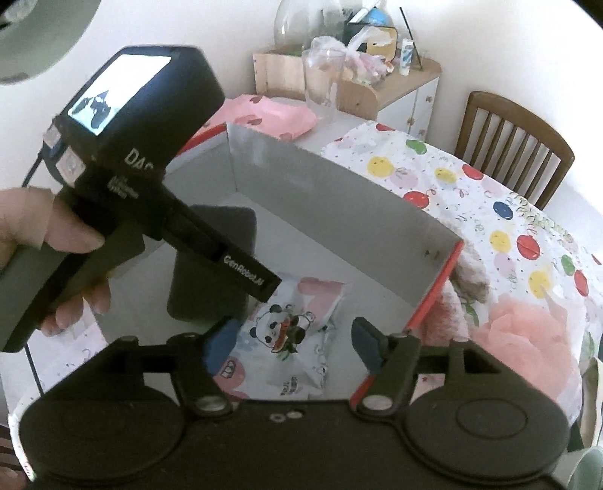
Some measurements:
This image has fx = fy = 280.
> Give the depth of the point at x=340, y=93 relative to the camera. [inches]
19.5 inches
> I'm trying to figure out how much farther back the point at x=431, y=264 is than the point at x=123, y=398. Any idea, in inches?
6.1 inches
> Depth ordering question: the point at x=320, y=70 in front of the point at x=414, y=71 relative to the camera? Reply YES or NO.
YES
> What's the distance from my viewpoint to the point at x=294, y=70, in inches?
20.5 inches
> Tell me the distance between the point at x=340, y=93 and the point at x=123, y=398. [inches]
23.2 inches
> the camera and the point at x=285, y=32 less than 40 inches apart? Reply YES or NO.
YES
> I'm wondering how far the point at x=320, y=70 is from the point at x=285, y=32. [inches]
7.5 inches
